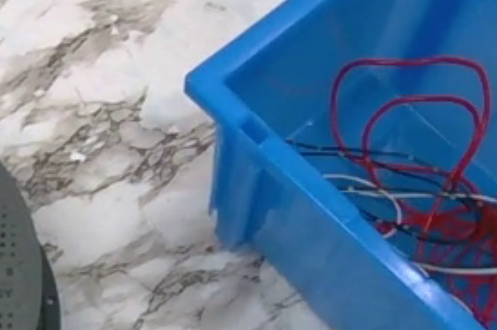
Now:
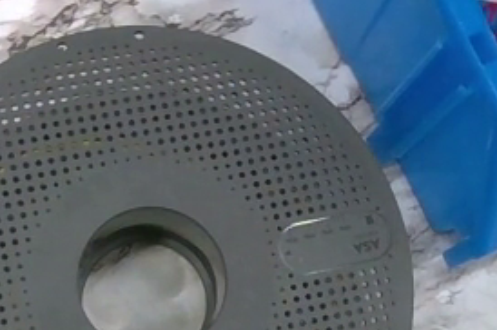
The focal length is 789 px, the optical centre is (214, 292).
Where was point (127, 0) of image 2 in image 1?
[133, 118]
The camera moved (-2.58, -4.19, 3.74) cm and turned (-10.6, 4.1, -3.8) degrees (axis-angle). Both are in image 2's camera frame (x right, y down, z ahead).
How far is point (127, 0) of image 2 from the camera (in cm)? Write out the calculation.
Same point in image 1: (133, 118)
Lens distortion: small
Corrected for the turn = (133, 118) rotated by (10.6, -4.1, 3.8) degrees = (86, -54)
Disparity in y = -54 - 0 = -54 px
Pixels from centre = -54 - 292 = -346 px
Depth = (focal length · move down - pixels from centre · move ahead) / disparity = (789 · (-4.19) - (-346) · 3.74) / (-54) = (-3305.91 - (-1294.04)) / (-54) = -2011.87 / (-54) = 37.3 cm
